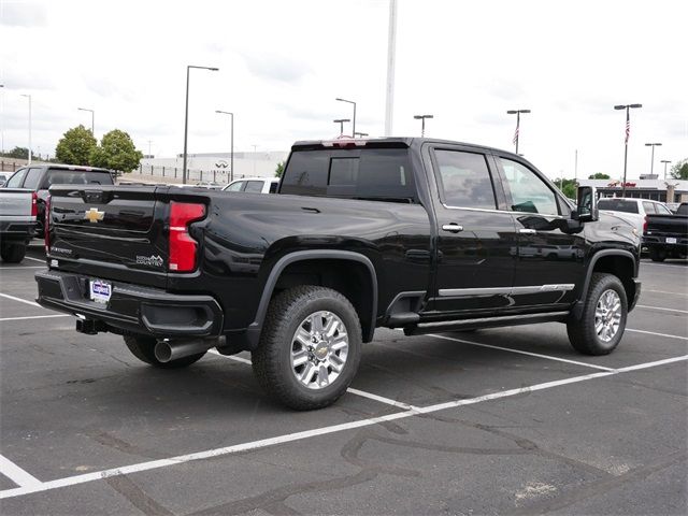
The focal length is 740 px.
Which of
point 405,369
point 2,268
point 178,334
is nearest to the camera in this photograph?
point 178,334

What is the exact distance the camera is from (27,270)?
1373 cm

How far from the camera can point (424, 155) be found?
19.8 ft

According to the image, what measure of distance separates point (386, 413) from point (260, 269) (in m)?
1.39

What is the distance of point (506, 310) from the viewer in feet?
21.6

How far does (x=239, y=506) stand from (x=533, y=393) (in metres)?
3.14

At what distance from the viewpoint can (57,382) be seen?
19.0ft

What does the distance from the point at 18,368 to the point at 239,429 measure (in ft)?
8.14

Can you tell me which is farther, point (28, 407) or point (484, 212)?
point (484, 212)

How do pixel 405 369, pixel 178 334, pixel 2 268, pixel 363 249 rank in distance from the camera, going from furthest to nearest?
pixel 2 268 → pixel 405 369 → pixel 363 249 → pixel 178 334

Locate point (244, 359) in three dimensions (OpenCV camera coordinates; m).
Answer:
(-0.92, 0.94, 6.90)

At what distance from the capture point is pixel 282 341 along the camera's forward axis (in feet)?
16.1

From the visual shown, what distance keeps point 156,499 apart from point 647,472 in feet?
8.94

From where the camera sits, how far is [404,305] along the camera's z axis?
5805mm

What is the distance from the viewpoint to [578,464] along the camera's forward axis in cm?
432

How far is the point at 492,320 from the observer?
21.2 feet

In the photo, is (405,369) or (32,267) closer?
(405,369)

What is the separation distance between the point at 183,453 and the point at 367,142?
3105 mm

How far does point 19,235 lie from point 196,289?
10.7m

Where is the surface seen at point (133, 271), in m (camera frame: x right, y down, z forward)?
(-1.36, 0.09, 4.82)

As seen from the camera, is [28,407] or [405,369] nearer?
[28,407]

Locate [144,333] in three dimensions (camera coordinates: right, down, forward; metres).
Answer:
(-1.23, 0.47, 4.59)

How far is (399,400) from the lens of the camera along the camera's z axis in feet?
18.4
